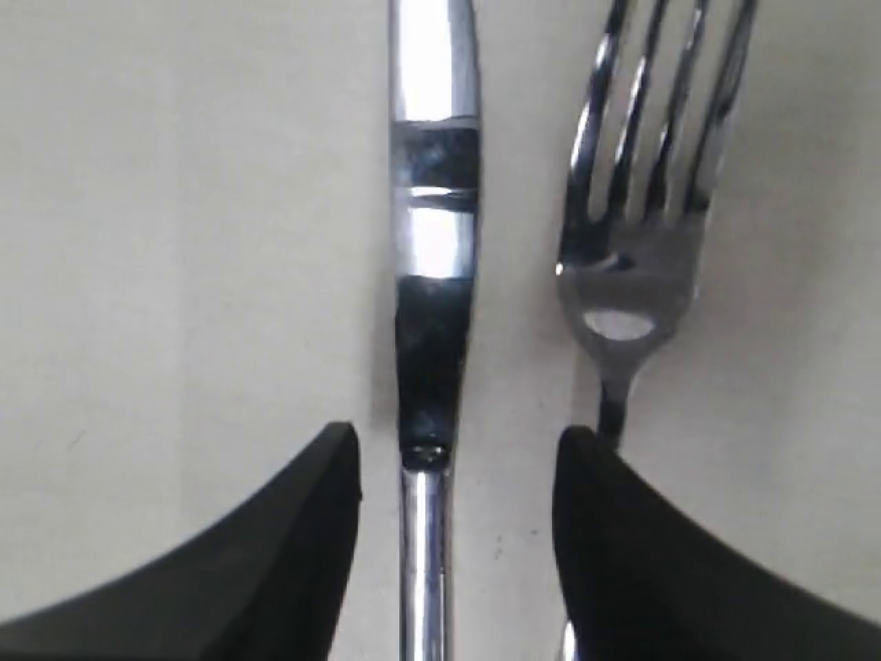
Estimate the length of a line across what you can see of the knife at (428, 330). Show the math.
Physical size ≈ 1.4 cm
Edge pixels: (395, 330), (468, 330)
Size in pixels = 468 - 395 = 73 px
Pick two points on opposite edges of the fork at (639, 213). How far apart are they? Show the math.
Physical size ≈ 2.5 cm
Edge pixels: (566, 198), (705, 228)
Size in pixels = √((705 - 566)² + (228 - 198)²) = 142 px
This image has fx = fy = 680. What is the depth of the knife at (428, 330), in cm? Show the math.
Depth = focal length · physical size / size in pixels = 680 · 1.4 / 73 = 13.0 cm
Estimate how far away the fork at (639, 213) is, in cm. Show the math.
Depth = focal length · physical size / size in pixels = 680 · 2.5 / 142 = 12.0 cm
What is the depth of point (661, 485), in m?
0.134
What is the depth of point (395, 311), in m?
0.133
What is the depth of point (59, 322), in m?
0.146
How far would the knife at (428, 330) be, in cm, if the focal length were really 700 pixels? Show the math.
Depth = focal length · physical size / size in pixels = 700 · 1.4 / 73 = 13.4 cm
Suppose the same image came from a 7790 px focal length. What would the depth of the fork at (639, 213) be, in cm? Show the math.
Depth = focal length · physical size / size in pixels = 7790 · 2.5 / 142 = 137.1 cm
